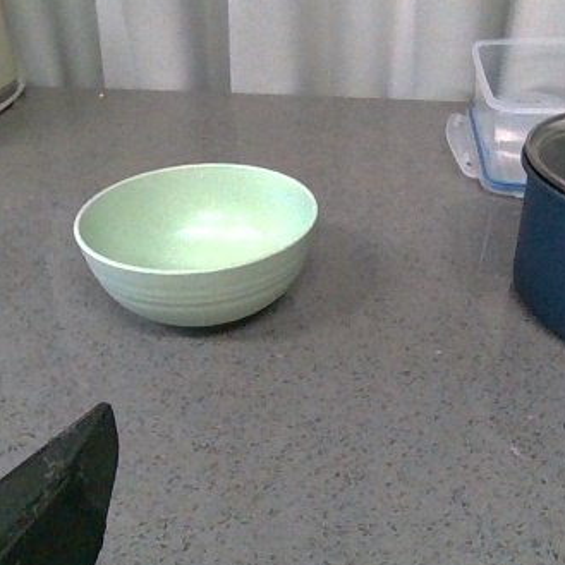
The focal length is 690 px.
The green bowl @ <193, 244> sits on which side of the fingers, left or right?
Left.
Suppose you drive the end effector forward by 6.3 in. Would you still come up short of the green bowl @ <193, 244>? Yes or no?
Yes.
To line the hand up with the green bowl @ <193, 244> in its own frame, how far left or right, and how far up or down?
3.7 in to the left / 5.3 in down.
